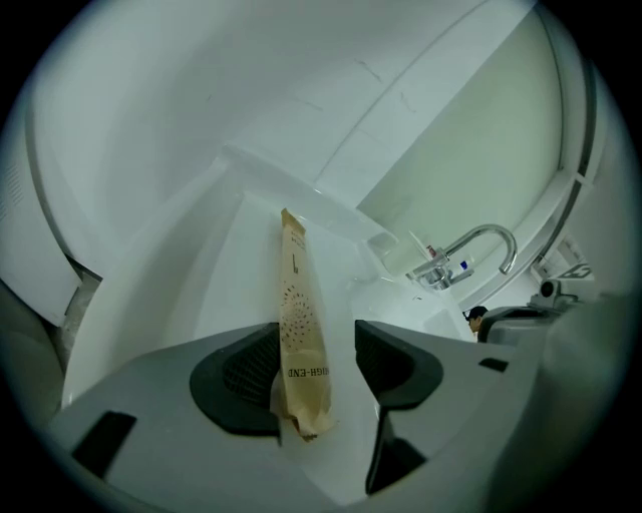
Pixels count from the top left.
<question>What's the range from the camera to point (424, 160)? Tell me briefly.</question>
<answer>I'd say 36 cm.</answer>
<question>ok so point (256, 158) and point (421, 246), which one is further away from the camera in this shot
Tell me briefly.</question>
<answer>Point (421, 246) is farther.</answer>
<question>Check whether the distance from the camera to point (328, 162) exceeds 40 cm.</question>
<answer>no</answer>
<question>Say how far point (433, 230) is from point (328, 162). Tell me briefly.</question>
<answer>About 60 cm, straight-line.</answer>
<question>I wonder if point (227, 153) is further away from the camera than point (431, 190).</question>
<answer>no</answer>
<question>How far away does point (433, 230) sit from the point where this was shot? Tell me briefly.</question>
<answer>I'd estimate 57 cm.</answer>
